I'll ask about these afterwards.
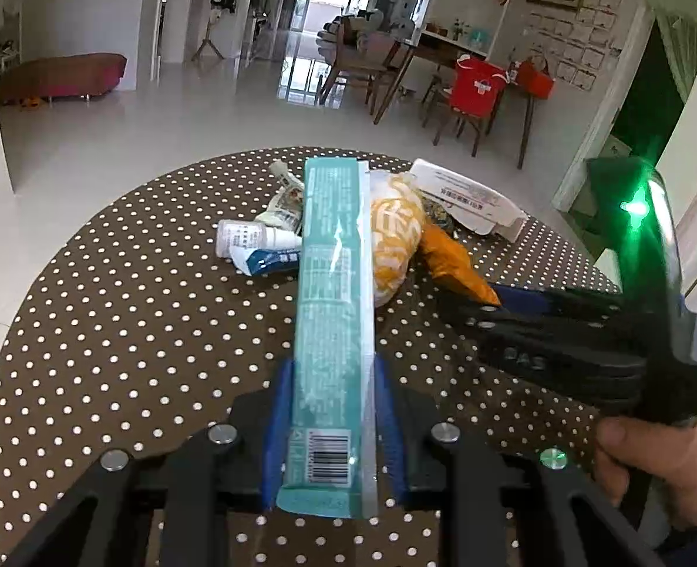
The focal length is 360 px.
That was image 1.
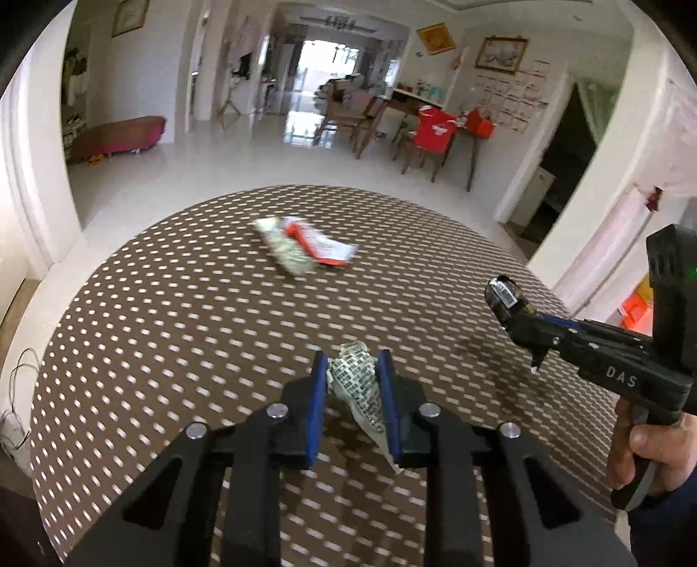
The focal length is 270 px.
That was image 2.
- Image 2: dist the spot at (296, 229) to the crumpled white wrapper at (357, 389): 0.16 m.
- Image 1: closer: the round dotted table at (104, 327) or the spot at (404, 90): The round dotted table at (104, 327).
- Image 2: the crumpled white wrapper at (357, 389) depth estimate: 0.12 m.
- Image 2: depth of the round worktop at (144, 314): 0.15 m.
